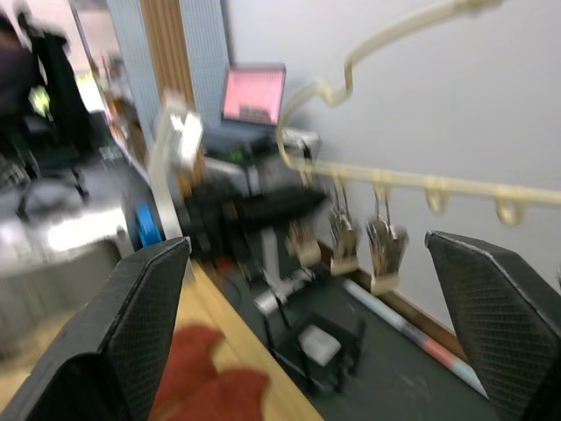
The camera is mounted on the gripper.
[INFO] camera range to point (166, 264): 83 mm.
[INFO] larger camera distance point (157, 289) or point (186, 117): Point (186, 117).
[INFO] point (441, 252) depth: 98 mm.
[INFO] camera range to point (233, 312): 449 mm.
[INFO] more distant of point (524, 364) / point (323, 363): Point (323, 363).
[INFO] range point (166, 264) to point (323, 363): 999 mm.
